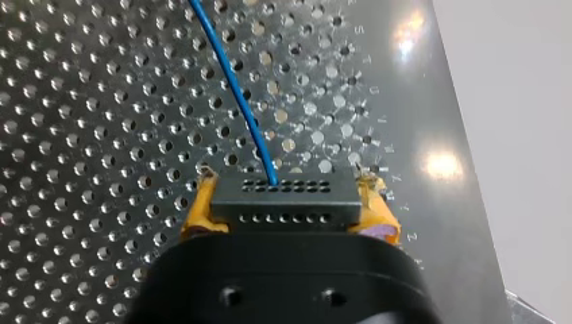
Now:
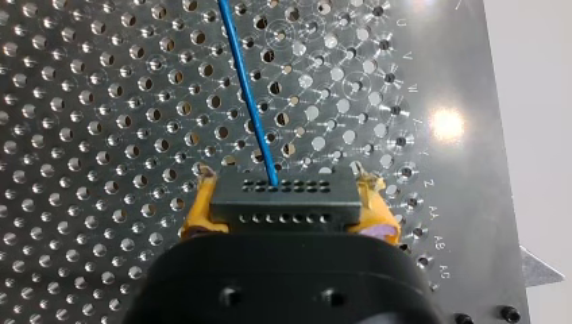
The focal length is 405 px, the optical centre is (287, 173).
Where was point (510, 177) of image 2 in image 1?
[491, 228]
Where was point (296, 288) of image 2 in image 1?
on the gripper
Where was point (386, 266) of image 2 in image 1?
on the gripper
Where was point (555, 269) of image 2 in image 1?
[545, 317]
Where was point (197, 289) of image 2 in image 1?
on the gripper
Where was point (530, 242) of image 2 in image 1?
[518, 291]
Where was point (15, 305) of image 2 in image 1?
out of view
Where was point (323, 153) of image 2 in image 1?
hidden
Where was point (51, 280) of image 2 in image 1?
out of view
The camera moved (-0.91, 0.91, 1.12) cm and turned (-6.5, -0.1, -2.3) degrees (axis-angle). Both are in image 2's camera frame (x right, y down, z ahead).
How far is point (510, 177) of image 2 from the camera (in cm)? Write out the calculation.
Match in image 1: (491, 228)
Lens distortion: small
With the camera's turn undone = (491, 228) rotated by (6.5, 0.1, 2.3) degrees = (488, 190)
Parallax in x = 488 - 510 = -22 px
Pixels from centre = 488 - 287 = 201 px
Depth = (focal length × move right - pixels from centre × move ahead) / parallax = (405 × (-0.91) - 201 × 1.12) / (-22) = (-368.55 - 225.12) / (-22) = -593.67 / (-22) = 27.0 cm
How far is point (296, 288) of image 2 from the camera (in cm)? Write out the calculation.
Match in image 1: it moves with the camera, so can't triangulate
Depth by eye ≈ 7.4 cm
